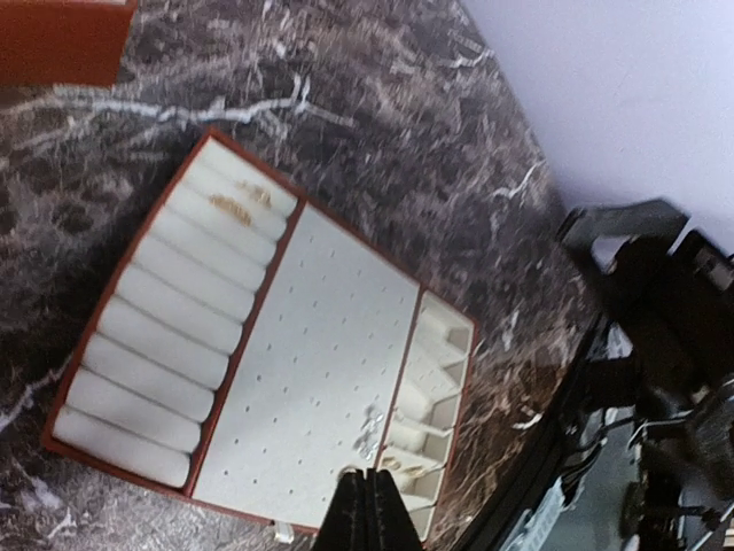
Out of point (666, 284) and point (501, 486), which one is the farther away? Answer in JSON.
=> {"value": "point (501, 486)"}
I'd like to know the distance between point (360, 307) and point (246, 268). [centimetres] Answer in JSON.
=> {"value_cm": 6.5}
depth of point (246, 268)
[centimetres] Answer in JSON.
=> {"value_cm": 17.1}
Need the closer of point (459, 167) and point (360, 307) to the camera. Answer in JSON.
=> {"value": "point (360, 307)"}
Can you measure point (666, 284) to point (501, 486), in centimetres? Answer in JSON.
=> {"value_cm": 22.4}
How far into the scene is point (452, 195), counting from the camera, in centimetres? Answer in JSON.
=> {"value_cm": 32.2}
Estimate how far point (452, 195) lies from point (459, 167) in the physical scene. [centimetres] Answer in JSON.
=> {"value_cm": 3.8}
